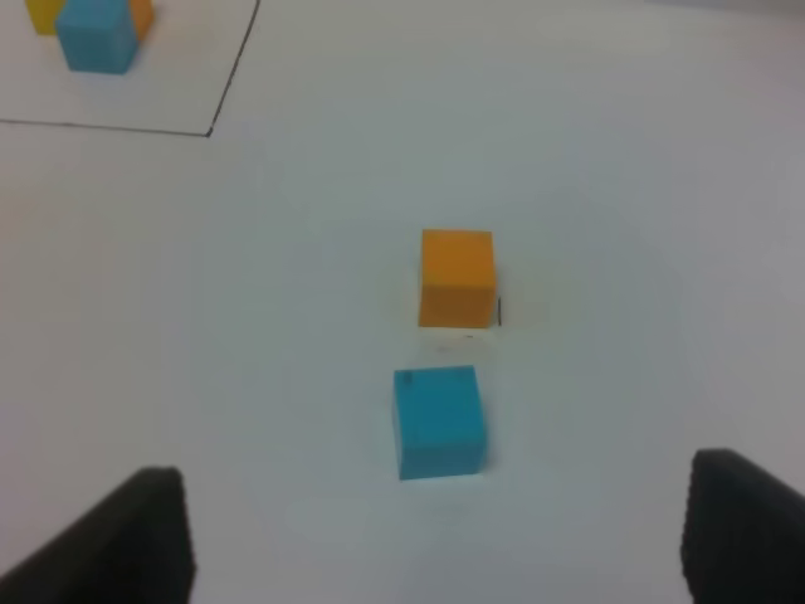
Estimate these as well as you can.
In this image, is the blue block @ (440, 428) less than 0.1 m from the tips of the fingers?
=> Nope.
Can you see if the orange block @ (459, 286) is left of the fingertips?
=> Nope.
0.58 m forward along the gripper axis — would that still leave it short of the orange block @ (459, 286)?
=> Nope.
